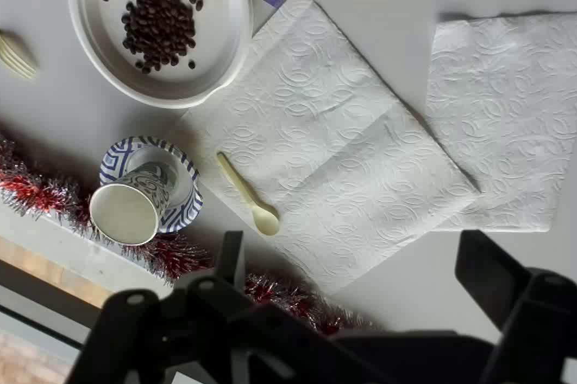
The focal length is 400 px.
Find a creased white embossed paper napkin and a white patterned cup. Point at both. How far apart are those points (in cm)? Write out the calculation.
Creased white embossed paper napkin: pixel (512, 64), depth ≈ 46.7 cm
White patterned cup: pixel (129, 204), depth ≈ 48.9 cm
Difference in the image plane ≈ 48.6 cm
Depth difference = 48.9 − 46.7 = 2.2 cm
Total distance = √(difference in the image plane² + depth difference²) = √(48.6² + 2.2²) = 48.6 cm
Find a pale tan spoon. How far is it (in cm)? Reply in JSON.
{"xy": [264, 212], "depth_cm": 58.9}
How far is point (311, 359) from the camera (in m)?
0.080
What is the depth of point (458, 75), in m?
0.482
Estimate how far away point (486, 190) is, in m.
0.541
